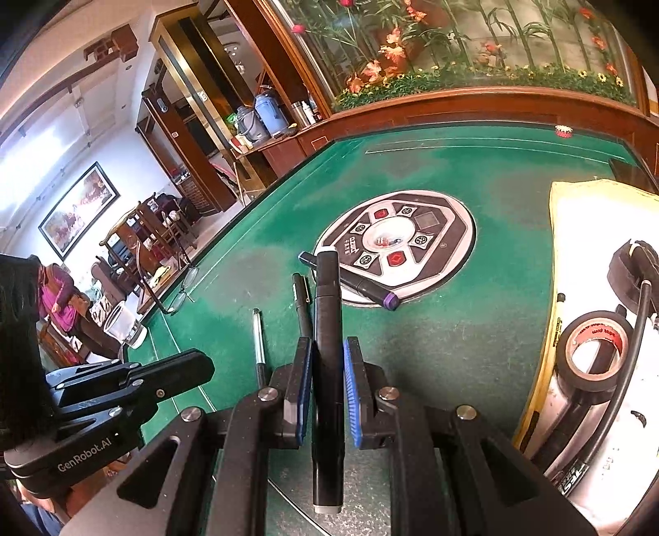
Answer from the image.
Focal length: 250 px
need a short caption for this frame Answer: Robot gripper over a green table with markers
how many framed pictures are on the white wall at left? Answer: Just one
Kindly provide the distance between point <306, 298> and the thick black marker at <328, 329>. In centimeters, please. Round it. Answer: roughly 14cm
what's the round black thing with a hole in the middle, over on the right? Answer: It's a roll of black tape.
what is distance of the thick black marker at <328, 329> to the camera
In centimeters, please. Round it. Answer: roughly 12cm
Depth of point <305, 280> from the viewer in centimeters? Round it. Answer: roughly 29cm
